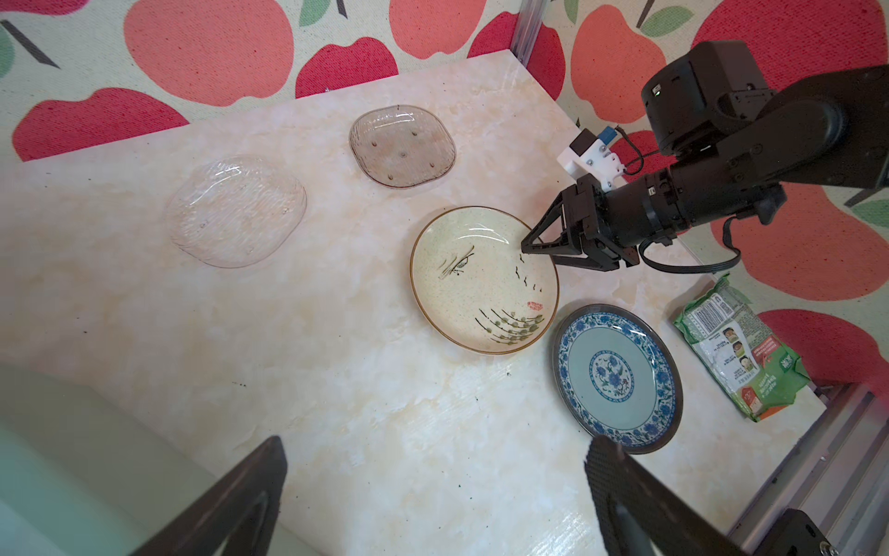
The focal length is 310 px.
Q1. Find: distance between gripper tips and the cream plate @ column 480, row 279.
A1. 30.8cm

